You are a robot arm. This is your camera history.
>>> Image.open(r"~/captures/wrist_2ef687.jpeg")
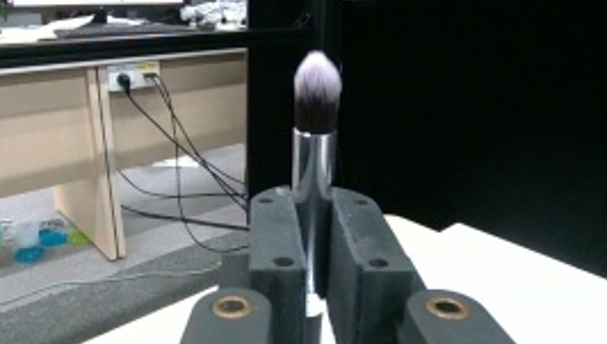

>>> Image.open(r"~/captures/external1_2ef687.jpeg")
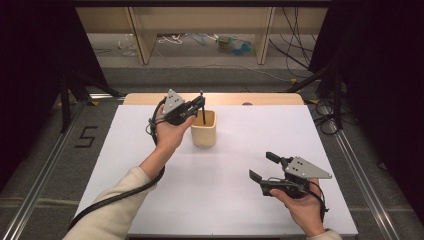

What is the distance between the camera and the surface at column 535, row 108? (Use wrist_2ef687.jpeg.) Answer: ~1069 millimetres
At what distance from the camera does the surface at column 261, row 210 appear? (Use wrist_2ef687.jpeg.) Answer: ~97 millimetres
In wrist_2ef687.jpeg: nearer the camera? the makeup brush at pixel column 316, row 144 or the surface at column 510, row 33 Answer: the makeup brush at pixel column 316, row 144
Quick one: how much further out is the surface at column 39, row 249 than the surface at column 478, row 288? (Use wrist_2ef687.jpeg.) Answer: ~1240 millimetres
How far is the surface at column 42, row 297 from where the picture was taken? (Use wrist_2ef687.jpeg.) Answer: ~1472 millimetres
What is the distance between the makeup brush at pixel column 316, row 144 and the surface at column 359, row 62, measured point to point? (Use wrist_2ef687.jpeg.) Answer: ~1289 millimetres
